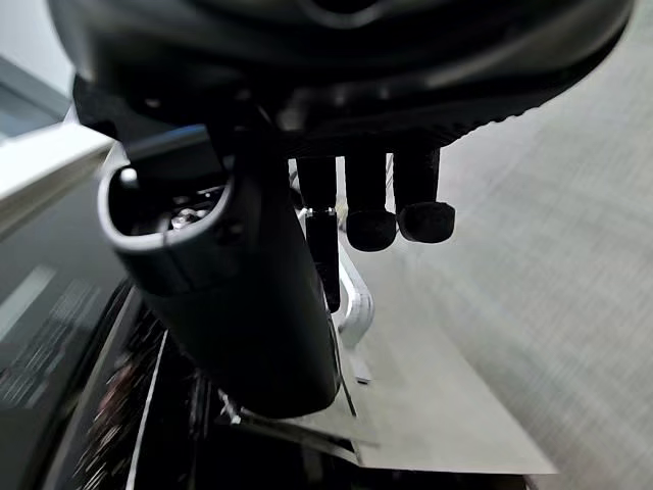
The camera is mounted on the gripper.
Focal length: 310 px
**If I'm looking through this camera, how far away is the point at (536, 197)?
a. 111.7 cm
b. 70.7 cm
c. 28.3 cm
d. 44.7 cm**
b.

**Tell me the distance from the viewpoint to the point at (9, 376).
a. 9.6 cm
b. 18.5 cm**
b.

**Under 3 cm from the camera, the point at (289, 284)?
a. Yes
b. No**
b.

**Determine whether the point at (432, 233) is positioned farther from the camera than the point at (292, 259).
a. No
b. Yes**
b.

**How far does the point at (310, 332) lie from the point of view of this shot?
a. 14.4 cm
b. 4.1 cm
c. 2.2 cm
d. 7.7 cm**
d.

